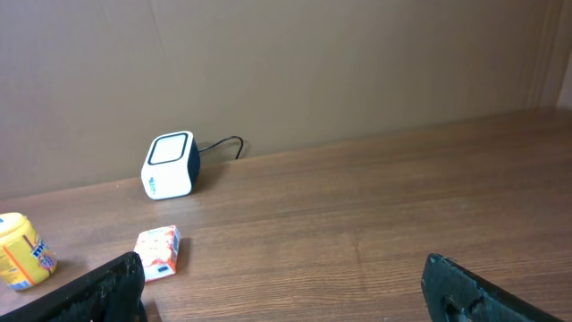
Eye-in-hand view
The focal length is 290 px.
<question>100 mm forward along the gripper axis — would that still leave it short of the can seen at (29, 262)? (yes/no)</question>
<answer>Yes.</answer>
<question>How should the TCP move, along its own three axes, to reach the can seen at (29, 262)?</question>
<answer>Left by 13.2 in, down by 8.2 in and forward by 8.4 in.</answer>
